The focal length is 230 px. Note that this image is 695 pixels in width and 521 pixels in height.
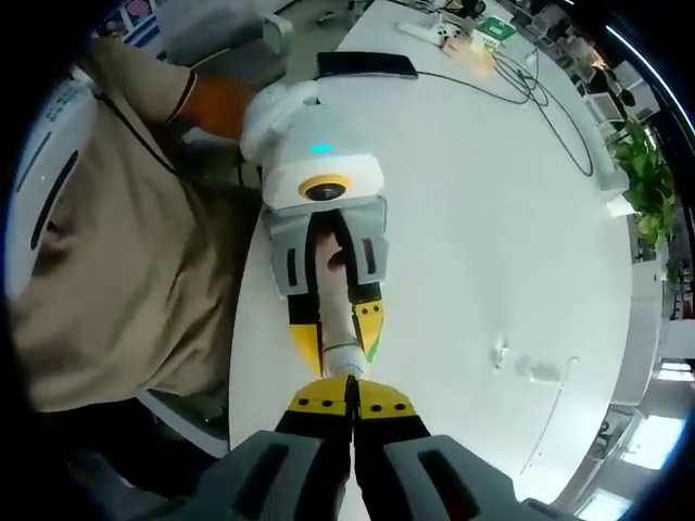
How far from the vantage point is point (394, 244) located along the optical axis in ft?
0.808

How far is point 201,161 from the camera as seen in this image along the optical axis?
317 millimetres

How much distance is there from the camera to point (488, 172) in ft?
0.919

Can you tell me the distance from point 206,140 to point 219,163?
63 millimetres

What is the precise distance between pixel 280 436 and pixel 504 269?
31.3 cm

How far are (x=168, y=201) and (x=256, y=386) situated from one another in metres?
0.236

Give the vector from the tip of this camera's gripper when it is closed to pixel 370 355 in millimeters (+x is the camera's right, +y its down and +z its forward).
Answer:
(-1, 12, 40)

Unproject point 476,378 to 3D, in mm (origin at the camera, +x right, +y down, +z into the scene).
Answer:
(155, 145, 248)

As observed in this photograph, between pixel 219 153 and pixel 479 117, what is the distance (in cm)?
46.0

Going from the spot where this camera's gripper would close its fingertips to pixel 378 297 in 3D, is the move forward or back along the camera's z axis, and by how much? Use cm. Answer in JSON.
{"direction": "forward", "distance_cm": 3.8}

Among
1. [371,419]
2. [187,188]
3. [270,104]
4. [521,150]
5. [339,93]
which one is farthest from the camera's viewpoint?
[521,150]

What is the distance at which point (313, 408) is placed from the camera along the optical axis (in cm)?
7.3

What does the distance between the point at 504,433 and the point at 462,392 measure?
0.161 m

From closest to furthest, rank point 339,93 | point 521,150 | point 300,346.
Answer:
point 300,346 → point 339,93 → point 521,150

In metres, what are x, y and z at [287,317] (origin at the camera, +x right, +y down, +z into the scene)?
(-0.071, 0.051, 0.222)

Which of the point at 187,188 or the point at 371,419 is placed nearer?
the point at 371,419

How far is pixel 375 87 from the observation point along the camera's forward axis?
0.268 m

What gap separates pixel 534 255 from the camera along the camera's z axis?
0.922 feet

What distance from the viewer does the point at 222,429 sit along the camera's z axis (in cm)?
25.2

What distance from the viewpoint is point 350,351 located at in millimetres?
150

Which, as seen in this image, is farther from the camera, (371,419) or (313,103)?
(313,103)

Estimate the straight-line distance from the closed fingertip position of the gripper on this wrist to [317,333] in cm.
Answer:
5.2

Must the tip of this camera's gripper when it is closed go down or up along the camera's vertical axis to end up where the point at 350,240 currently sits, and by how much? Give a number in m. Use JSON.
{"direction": "up", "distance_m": 0.075}

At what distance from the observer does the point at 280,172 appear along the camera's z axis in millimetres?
93

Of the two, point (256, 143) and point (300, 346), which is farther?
point (300, 346)

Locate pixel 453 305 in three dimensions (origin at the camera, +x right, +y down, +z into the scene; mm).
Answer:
(112, 44, 251)

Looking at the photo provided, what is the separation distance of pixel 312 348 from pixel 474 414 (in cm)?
25.7
